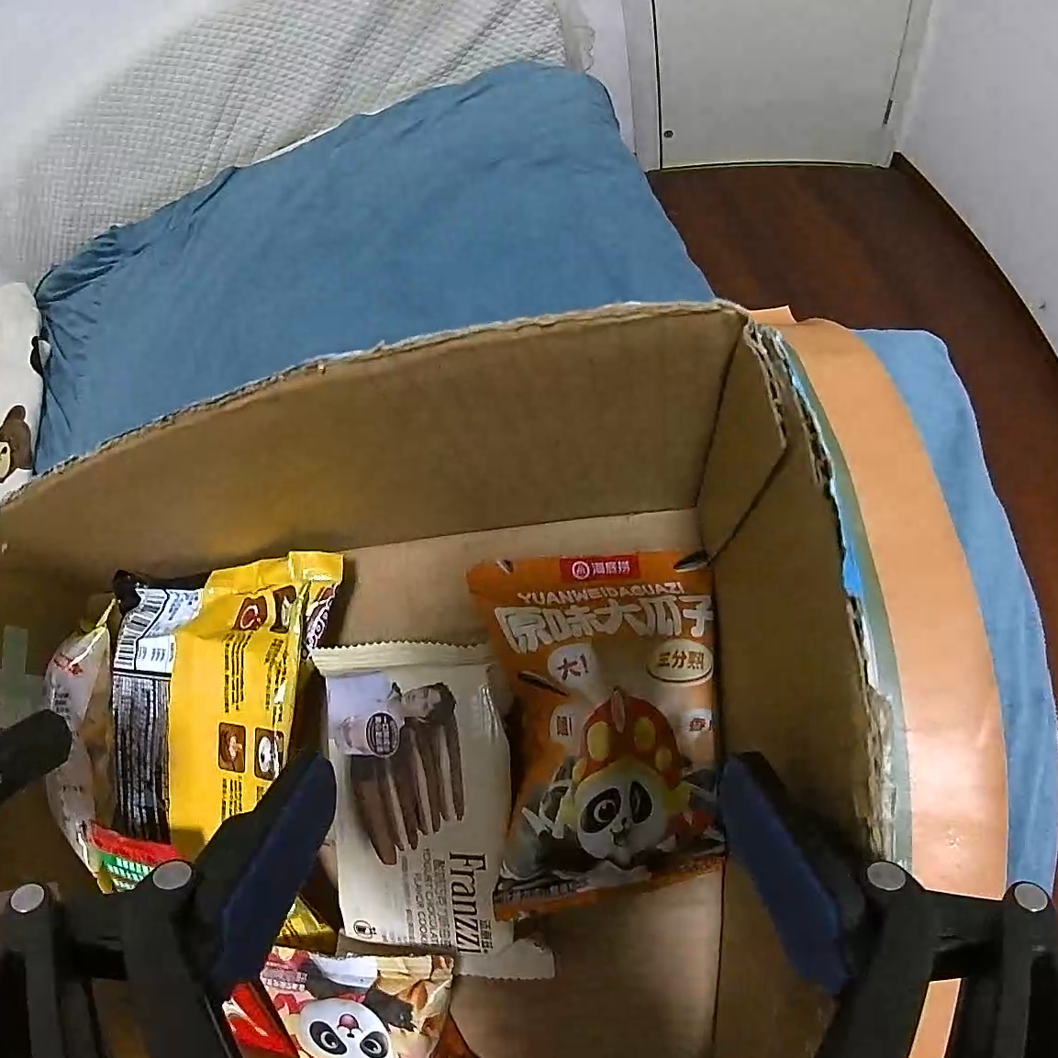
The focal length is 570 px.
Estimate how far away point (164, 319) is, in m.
0.782
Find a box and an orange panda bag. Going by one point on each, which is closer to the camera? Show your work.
Box: pixel (624, 428), depth ≈ 13.5 cm
Orange panda bag: pixel (604, 647), depth ≈ 15.7 cm
Compare the depths: 13.5 < 15.7
Closer to the camera: box
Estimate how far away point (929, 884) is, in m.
0.143
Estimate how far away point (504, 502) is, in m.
0.175
